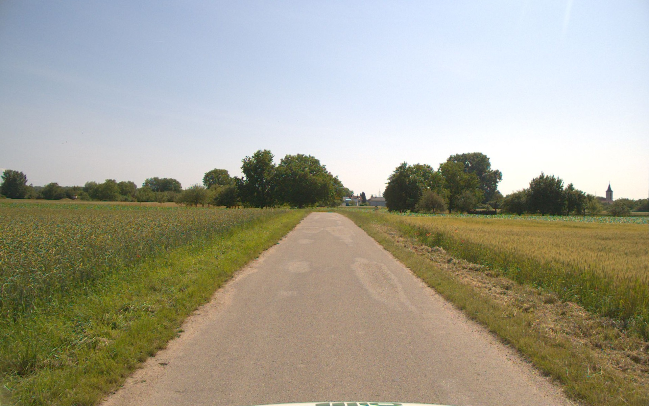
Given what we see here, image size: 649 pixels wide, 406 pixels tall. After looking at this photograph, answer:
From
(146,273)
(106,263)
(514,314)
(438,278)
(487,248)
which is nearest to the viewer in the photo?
(514,314)

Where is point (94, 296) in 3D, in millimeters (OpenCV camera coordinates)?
(-3268, 1284, 7565)

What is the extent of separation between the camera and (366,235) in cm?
2438

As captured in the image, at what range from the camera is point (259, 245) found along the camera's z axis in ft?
54.5

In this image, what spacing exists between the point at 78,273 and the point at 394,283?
5.56 m

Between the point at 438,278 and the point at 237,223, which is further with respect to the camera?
the point at 237,223

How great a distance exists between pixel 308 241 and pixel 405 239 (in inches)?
154

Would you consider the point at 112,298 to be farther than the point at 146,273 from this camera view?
No

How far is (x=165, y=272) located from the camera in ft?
32.8

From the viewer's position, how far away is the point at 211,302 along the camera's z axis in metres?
8.35

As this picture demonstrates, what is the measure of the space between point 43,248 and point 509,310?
7312 mm

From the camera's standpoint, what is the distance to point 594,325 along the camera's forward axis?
6579mm

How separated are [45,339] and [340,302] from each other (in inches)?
165

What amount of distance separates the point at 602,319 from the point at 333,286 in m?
4.50

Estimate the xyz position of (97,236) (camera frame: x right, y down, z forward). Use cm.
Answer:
(-470, 71, 1103)

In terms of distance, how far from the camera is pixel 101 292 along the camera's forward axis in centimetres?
788

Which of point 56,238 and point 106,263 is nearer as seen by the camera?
point 106,263

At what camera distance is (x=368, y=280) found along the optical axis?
35.1ft

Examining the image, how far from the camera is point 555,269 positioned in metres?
9.24

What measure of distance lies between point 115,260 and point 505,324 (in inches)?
243

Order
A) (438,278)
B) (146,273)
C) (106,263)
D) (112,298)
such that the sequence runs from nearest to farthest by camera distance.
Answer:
(112,298)
(106,263)
(146,273)
(438,278)

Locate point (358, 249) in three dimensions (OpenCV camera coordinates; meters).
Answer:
(0.94, 1.52, 17.68)

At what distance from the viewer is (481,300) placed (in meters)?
8.10
